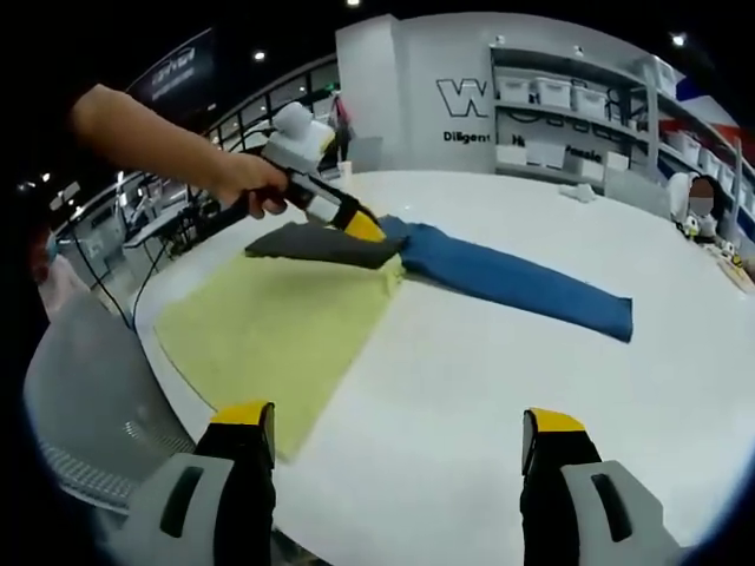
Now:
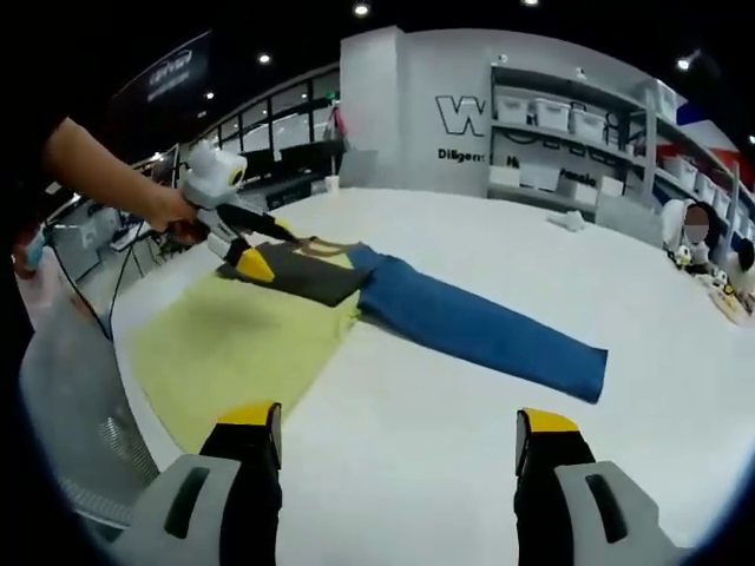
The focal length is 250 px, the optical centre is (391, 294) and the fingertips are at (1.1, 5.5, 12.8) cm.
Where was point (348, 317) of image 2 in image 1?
[394, 276]
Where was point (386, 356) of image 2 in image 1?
[438, 307]
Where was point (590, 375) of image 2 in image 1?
[619, 319]
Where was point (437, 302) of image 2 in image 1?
[474, 260]
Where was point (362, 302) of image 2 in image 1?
[406, 262]
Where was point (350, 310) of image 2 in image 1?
[395, 270]
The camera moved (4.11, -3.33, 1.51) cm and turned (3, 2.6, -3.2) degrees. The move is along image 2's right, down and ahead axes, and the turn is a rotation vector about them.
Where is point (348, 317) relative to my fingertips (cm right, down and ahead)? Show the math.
In image 1: (394, 276)
Lens distortion: small
Corrected for the turn = (394, 276) rotated by (-3, -2.6, 3.2) degrees = (383, 289)
Disparity in x = 383 - 348 = 35 px
Pixels from centre = 383 - 391 = -8 px
Depth = (focal length * move right - pixels from centre * move ahead) / disparity = (250 * 4.11 - (-8) * 1.51) / 35 = (1027.5 - (-12.08)) / 35 = 1039.58 / 35 = 29.7 cm
Right of the camera = (x - centre x) * depth / focal length = (348 - 391) * 29.7 / 250 = -5.1 cm
Down from the camera = (y - centre y) * depth / focal length = (317 - 294) * 29.7 / 250 = 2.7 cm
From the fingertips = (right, down, depth) - fingertips = (-5.1, 2.7, 29.7) - (1.1, 5.5, 12.8) = (-6.2, -2.8, 16.9) cm
Would the fingertips close on that exact spot? no
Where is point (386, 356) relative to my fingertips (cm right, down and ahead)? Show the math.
In image 1: (438, 307)
Lens distortion: small
Corrected for the turn = (438, 307) rotated by (-3, -2.6, 3.2) degrees = (425, 322)
Disparity in x = 425 - 386 = 39 px
Pixels from centre = 425 - 391 = 34 px
Depth = (focal length * move right - pixels from centre * move ahead) / disparity = (250 * 4.11 - 34 * 1.51) / 39 = (1027.5 - 51.34) / 39 = 976.16 / 39 = 25.0 cm
Right of the camera: about -0.5 cm
Down from the camera: about 6.4 cm
From the fingertips = (right, down, depth) - fingertips = (-0.5, 6.4, 25.0) - (1.1, 5.5, 12.8) = (-1.6, 0.9, 12.2) cm
Would the fingertips close on that exact spot? no
